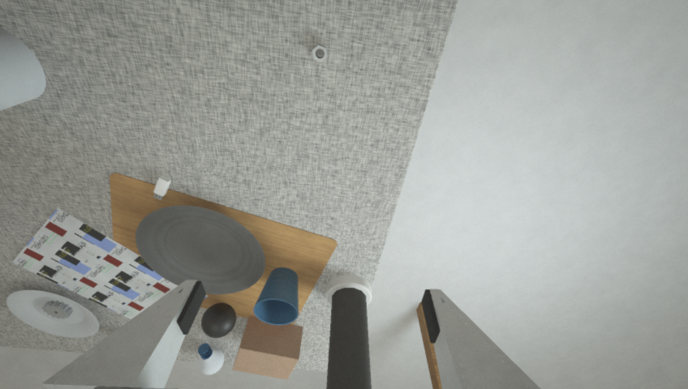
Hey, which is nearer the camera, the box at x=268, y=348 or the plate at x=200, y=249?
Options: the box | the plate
the plate
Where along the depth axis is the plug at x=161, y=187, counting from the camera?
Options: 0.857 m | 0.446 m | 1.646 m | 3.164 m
0.446 m
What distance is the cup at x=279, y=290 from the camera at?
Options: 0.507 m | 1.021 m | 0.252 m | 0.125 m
0.507 m
